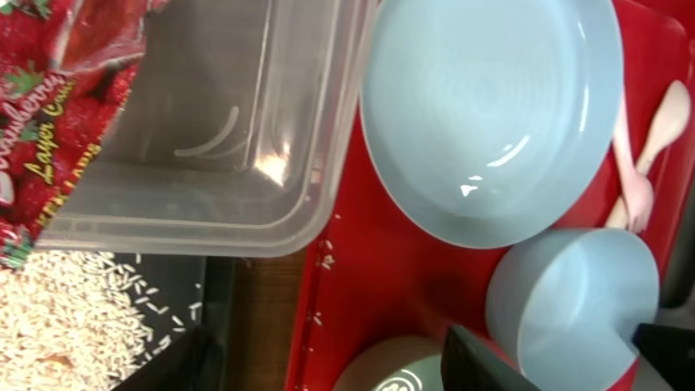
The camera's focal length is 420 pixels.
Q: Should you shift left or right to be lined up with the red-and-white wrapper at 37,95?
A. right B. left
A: B
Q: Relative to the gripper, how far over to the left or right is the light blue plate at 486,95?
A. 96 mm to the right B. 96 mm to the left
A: A
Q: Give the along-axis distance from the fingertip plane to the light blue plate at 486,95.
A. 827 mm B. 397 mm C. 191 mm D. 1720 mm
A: C
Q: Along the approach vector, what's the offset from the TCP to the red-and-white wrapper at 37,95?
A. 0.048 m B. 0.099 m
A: A
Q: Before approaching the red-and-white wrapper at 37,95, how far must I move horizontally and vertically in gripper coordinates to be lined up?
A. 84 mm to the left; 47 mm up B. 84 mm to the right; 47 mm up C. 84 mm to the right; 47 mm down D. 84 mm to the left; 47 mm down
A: A
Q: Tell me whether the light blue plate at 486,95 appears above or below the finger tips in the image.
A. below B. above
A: B
